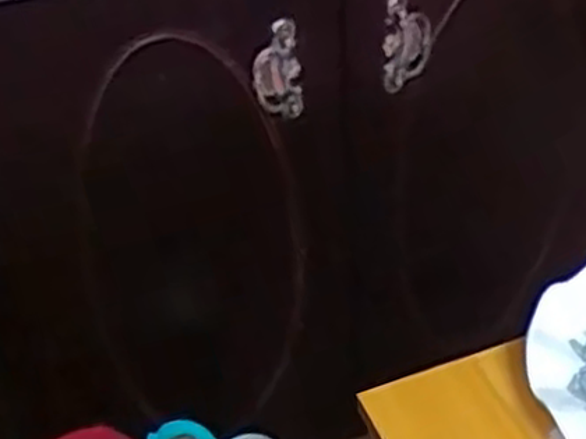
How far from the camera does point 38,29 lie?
0.647 metres

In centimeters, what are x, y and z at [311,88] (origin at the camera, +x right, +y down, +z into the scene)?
(1.6, -10.6, 77.5)

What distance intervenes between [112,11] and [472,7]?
0.303m

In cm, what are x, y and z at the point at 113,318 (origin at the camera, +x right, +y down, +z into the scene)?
(-16.4, 9.1, 88.9)

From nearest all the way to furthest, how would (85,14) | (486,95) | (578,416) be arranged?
(578,416) < (85,14) < (486,95)

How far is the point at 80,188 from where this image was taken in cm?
76.9

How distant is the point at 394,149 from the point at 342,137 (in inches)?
2.04

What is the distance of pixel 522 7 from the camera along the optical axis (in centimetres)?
79.8

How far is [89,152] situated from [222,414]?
342mm

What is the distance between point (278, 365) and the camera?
0.957 meters

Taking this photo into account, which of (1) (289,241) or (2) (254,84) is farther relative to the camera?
(1) (289,241)

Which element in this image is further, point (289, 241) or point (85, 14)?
point (289, 241)

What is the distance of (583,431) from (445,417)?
73mm

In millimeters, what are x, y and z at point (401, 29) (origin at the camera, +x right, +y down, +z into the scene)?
(88, -155, 777)

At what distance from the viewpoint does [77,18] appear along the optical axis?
2.135ft

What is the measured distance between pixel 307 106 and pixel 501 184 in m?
0.226

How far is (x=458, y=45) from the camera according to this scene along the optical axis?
2.634ft

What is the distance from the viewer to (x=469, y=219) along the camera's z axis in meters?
0.912

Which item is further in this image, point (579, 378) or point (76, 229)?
point (76, 229)

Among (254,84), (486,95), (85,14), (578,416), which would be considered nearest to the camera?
(578,416)

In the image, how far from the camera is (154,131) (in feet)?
2.493

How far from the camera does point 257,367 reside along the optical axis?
95.3 centimetres

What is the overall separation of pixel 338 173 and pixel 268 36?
0.159 m
